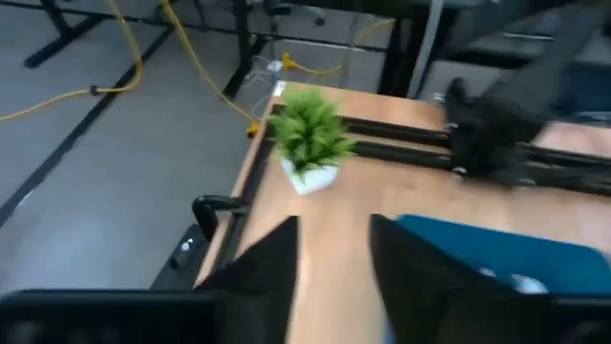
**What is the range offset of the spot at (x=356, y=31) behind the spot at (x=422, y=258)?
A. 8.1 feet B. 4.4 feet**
A

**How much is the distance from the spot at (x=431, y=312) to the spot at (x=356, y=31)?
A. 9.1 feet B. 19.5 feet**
A

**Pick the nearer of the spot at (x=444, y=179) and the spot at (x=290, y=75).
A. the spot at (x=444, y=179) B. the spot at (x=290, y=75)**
A

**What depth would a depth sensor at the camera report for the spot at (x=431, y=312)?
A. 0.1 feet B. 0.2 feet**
B

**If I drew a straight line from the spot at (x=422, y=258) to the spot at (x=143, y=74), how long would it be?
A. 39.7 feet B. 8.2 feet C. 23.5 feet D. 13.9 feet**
B

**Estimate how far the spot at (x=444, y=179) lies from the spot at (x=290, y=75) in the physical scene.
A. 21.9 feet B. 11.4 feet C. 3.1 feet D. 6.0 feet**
D

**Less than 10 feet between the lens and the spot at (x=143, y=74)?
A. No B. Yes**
B

